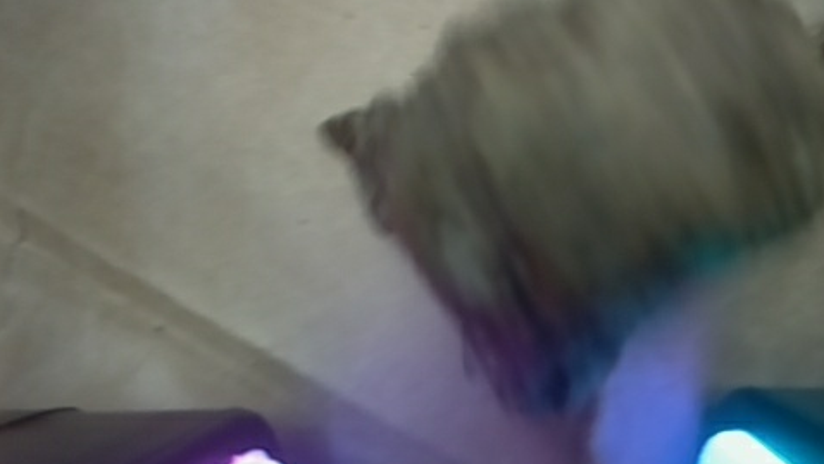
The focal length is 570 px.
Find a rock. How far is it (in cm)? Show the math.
Pixel: (602, 192)
Endpoints: (428, 282), (788, 6)
Span in the image = sqrt((788 - 428)**2 + (282 - 6)**2) = 454 px
True span ~ 5.1 cm
Depth = focal length * true span / span in the image = 570 * 5.1 / 454 = 6.4 cm
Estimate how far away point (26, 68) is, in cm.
7.2
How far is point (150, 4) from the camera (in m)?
0.069
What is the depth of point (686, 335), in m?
0.065
